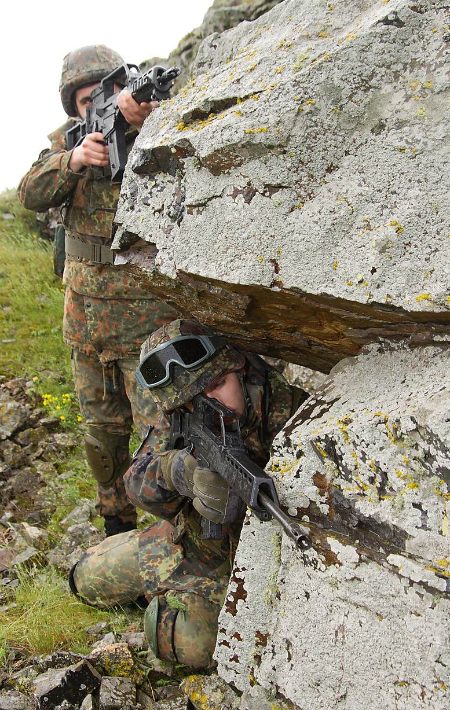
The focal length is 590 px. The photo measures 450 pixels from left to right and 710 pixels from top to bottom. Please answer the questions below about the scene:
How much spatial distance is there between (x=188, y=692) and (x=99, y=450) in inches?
73.3

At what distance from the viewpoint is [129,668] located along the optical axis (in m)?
2.48

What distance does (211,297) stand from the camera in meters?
2.16

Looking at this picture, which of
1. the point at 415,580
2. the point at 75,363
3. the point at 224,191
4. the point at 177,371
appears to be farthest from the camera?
the point at 75,363

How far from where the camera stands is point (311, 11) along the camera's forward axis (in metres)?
2.03

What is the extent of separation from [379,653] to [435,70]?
1.63 m

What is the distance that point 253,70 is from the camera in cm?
206

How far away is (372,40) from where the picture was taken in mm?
1721

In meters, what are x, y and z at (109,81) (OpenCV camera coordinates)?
(-0.68, -1.61, 3.51)

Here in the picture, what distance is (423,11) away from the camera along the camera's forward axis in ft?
5.50

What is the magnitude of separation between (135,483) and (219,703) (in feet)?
3.42

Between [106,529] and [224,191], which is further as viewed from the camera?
[106,529]

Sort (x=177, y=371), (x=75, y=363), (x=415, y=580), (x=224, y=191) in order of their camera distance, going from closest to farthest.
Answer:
(x=415, y=580) → (x=224, y=191) → (x=177, y=371) → (x=75, y=363)

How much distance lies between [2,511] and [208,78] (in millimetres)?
3289

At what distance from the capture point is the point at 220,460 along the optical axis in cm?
233

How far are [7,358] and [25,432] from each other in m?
1.09

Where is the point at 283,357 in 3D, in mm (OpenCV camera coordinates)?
(277, 14, 2799)

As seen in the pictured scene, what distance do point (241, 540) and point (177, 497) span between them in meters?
0.81

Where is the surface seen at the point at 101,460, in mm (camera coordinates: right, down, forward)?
(-824, 705, 3892)

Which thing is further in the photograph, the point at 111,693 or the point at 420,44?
the point at 111,693

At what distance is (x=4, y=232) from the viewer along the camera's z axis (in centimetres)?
790

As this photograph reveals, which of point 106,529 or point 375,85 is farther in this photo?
point 106,529

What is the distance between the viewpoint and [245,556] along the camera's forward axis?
6.87ft
